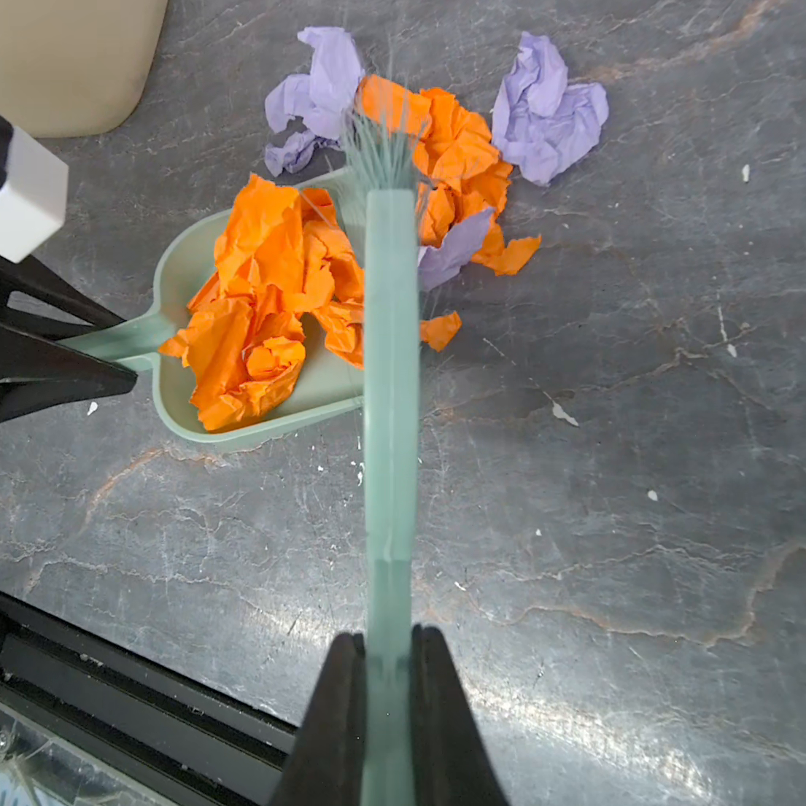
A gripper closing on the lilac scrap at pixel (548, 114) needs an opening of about 6.6cm.
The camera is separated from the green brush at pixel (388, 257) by 8.9cm.
